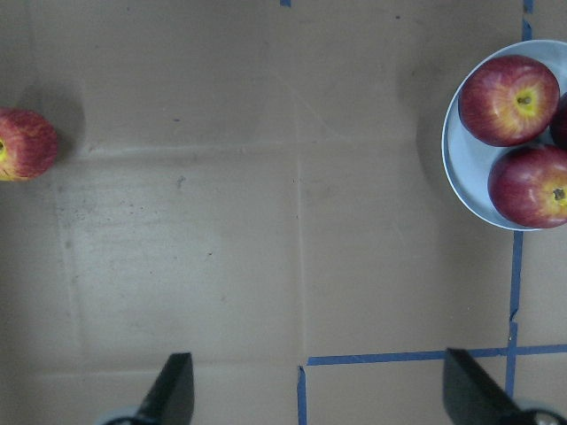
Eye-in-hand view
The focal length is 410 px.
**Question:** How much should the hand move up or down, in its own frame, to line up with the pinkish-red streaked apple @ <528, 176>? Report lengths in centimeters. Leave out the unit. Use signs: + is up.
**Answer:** 6.9

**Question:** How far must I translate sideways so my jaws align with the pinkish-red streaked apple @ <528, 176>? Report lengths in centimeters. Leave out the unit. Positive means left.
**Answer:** -20.2

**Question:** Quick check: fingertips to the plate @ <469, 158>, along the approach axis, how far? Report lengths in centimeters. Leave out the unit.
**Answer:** 26.3

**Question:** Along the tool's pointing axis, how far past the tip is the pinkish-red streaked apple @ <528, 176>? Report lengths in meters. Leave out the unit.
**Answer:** 0.214

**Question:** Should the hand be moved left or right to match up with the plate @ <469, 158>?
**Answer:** right

